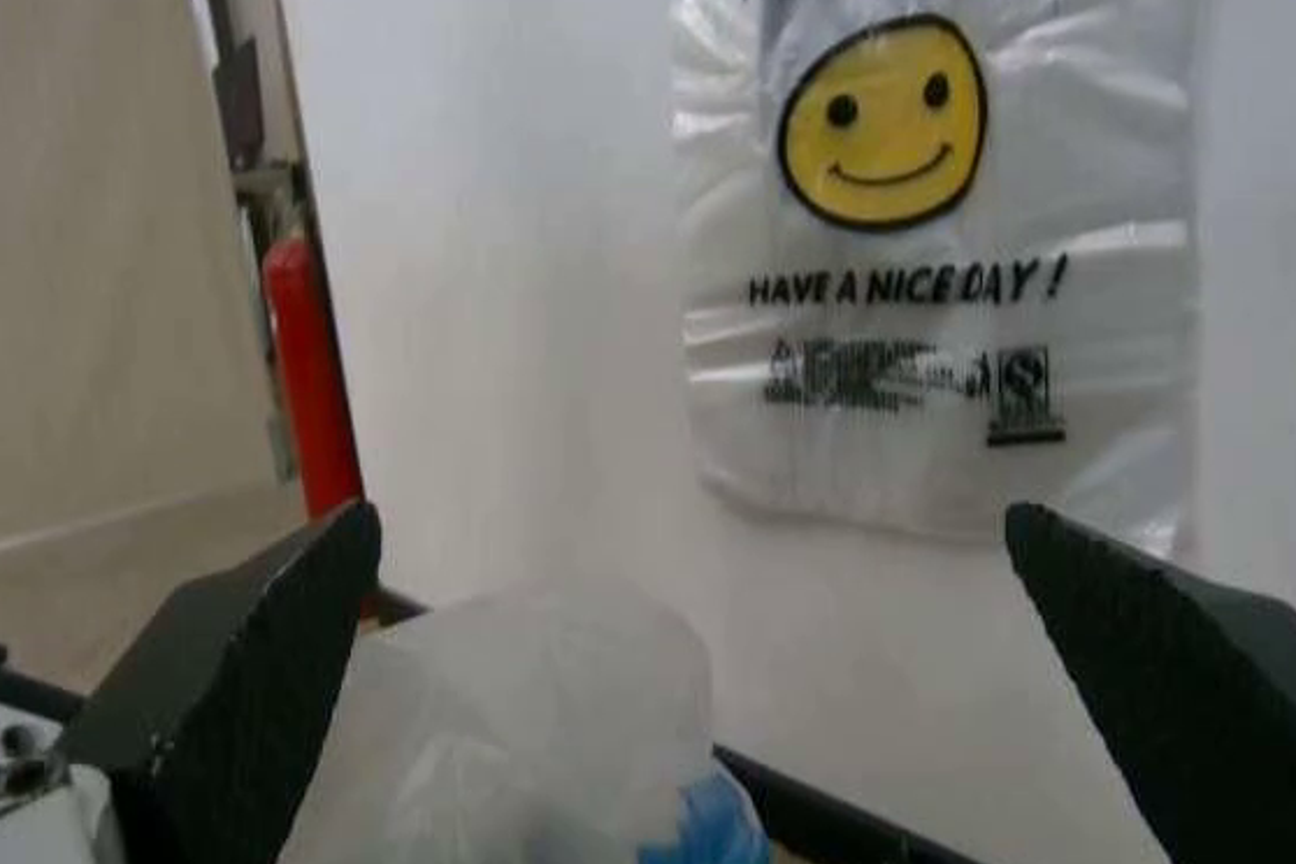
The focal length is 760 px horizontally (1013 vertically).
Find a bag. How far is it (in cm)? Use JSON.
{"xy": [932, 138], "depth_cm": 41.4}
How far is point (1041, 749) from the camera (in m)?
0.46
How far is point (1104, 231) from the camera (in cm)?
36.9
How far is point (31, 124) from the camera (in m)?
1.73
